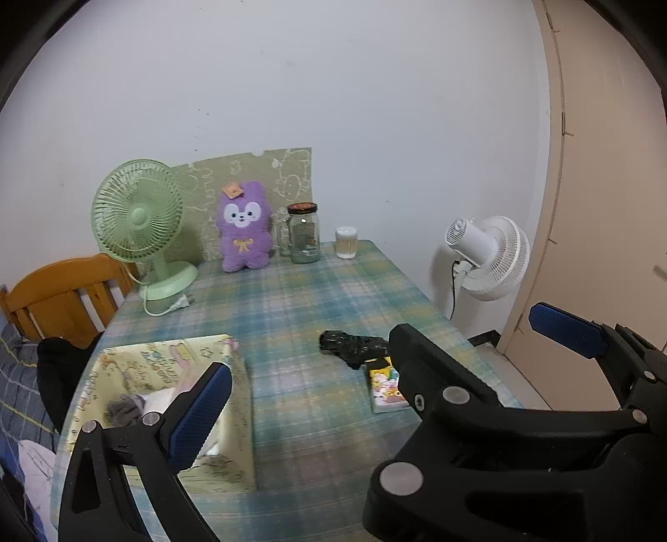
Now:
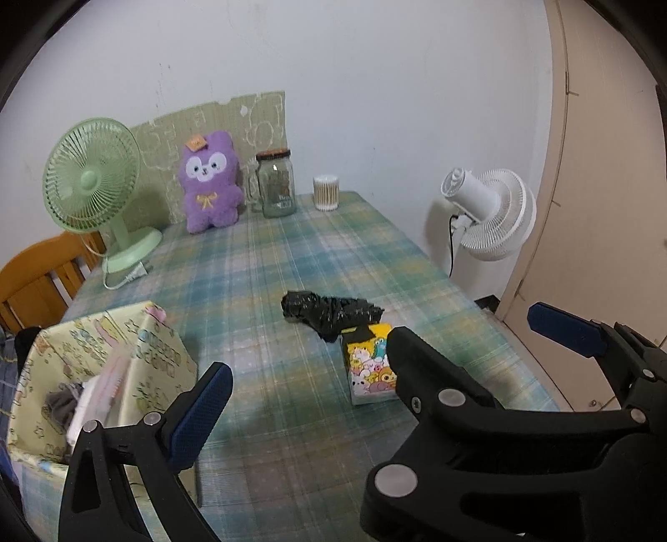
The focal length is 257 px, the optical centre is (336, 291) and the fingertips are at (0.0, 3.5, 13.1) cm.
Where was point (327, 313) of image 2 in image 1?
[354, 348]
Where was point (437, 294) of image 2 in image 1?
[438, 333]
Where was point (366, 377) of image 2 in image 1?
[384, 393]
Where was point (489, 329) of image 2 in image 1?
[477, 360]
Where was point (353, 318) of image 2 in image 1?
[374, 352]
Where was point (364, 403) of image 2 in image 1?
[382, 411]
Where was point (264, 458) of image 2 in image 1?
[309, 451]
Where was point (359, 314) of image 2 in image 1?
[378, 348]
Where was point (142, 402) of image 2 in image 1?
[228, 417]
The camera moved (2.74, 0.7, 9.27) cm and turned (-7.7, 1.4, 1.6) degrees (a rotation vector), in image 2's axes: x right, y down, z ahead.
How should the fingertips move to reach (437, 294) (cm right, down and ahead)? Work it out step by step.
Match in image 1: (438, 333)
Lens distortion: small
Corrected for the turn = (438, 333) rotated by (7.7, -1.4, -1.6) degrees = (430, 295)
Shift in x = 430 - 437 = -7 px, too small to triangulate
Estimated depth: about 32.4 cm
Right of the camera: about 13.5 cm
Down from the camera: about 0.4 cm
Offset = (right, down, depth) - fingertips = (13.5, 0.4, 32.4) - (0.0, 3.5, 13.1) = (13.5, -3.1, 19.3) cm
Between the fingers? no
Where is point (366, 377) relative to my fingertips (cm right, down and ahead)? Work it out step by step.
Match in image 1: (384, 393)
Lens distortion: too large to triangulate
Estimated depth: about 21.0 cm
Right of the camera: about 2.6 cm
Down from the camera: about 7.3 cm
Offset = (right, down, depth) - fingertips = (2.6, 7.3, 21.0) - (0.0, 3.5, 13.1) = (2.6, 3.8, 7.9) cm
Between the fingers? no
